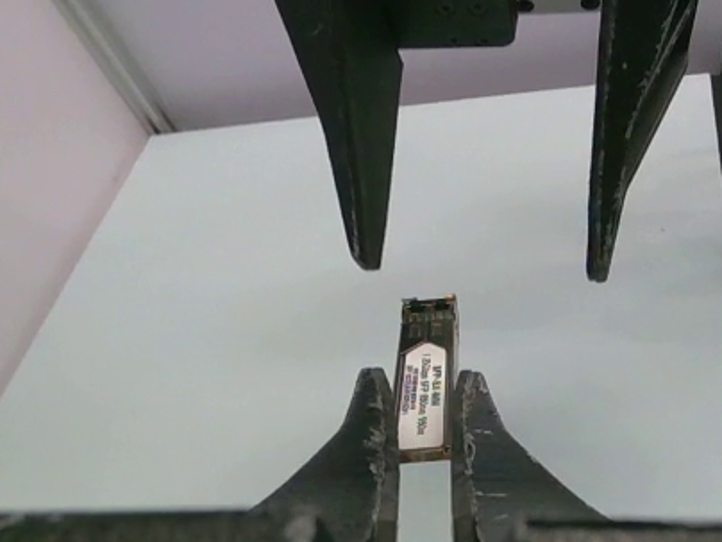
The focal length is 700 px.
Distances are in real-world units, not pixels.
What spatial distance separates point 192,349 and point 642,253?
0.42m

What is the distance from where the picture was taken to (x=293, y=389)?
61.0 centimetres

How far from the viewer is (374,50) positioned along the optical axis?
19.7 centimetres

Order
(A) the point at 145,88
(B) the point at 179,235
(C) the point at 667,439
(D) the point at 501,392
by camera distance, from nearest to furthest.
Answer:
1. (C) the point at 667,439
2. (D) the point at 501,392
3. (B) the point at 179,235
4. (A) the point at 145,88

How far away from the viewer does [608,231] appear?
172mm

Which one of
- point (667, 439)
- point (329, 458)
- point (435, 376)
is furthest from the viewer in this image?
point (667, 439)

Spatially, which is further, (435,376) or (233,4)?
(233,4)

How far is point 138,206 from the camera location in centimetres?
87.7

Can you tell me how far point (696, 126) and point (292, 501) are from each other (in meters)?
0.69

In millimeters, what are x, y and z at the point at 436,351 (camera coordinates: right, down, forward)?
(17, 17, 150)

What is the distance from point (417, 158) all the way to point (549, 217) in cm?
18.0

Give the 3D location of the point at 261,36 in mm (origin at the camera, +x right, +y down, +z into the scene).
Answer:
(-117, -281, 873)

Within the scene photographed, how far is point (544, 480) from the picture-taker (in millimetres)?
87

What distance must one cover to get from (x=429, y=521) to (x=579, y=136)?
0.42 meters

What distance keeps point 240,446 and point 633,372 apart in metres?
0.33

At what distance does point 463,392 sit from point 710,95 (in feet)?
2.23

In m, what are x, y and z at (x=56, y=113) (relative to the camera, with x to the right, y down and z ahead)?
(-0.349, -0.180, 0.855)

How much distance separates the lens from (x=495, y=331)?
1.906 ft

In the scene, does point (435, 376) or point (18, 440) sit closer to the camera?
point (435, 376)

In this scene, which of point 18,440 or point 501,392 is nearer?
point 501,392

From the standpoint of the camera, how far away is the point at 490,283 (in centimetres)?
61.7

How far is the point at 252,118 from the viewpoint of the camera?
0.98 meters

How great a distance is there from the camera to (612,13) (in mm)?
150
